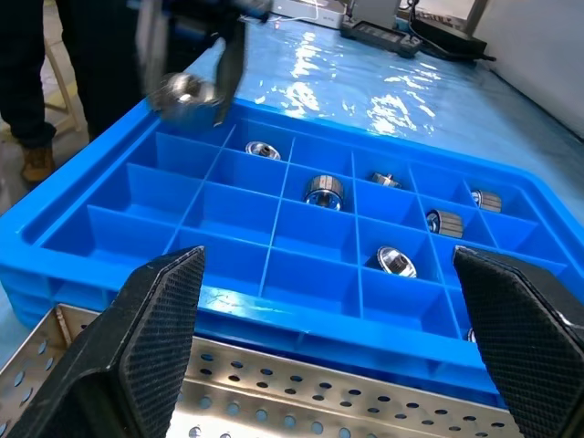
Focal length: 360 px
1. How far from the camera would you say the surface at 524,361 is?
Options: 0.070m | 0.036m | 0.135m | 0.019m
0.070m
2. Given the surface at 520,93 and the surface at 158,40, return the one farther from the camera.
Options: the surface at 158,40 | the surface at 520,93
the surface at 520,93
3. I'd like to know which is nearer the camera: the surface at 452,168 or the surface at 199,362.
Options: the surface at 199,362 | the surface at 452,168
the surface at 199,362
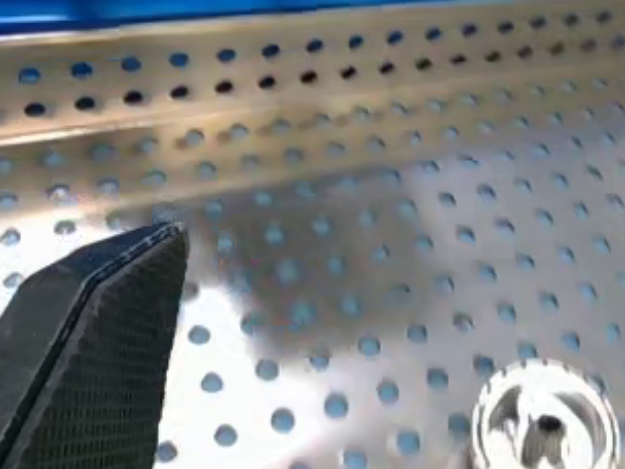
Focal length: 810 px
4. How far from the camera would you say the surface at 251,167 is?
Options: 0.255m | 0.167m | 0.390m | 0.594m
0.255m
